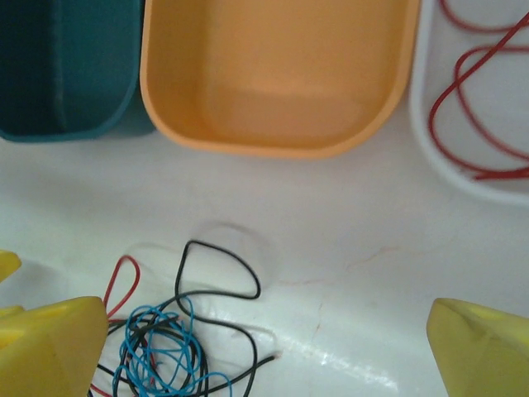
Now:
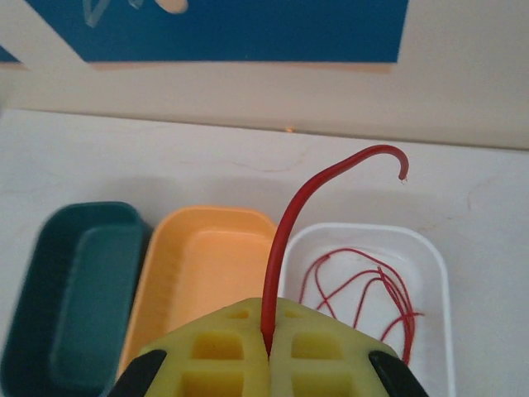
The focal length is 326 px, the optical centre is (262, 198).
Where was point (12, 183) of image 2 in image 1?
out of view
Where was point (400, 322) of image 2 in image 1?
out of view
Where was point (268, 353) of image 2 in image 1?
on the gripper
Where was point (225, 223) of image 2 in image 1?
out of view
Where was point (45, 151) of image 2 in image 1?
out of view
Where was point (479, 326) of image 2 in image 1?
out of view
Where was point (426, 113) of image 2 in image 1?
out of view
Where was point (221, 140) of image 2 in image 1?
out of view
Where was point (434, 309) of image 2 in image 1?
out of view
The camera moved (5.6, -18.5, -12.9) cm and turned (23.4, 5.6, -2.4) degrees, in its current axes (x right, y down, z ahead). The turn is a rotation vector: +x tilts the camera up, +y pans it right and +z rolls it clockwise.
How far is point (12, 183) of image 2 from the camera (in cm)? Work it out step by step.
Same point in image 1: out of view, so can't triangulate
Depth ≈ 58.4 cm
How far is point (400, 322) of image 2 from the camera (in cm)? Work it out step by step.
Same point in image 1: out of view, so can't triangulate
Depth ≈ 35.8 cm
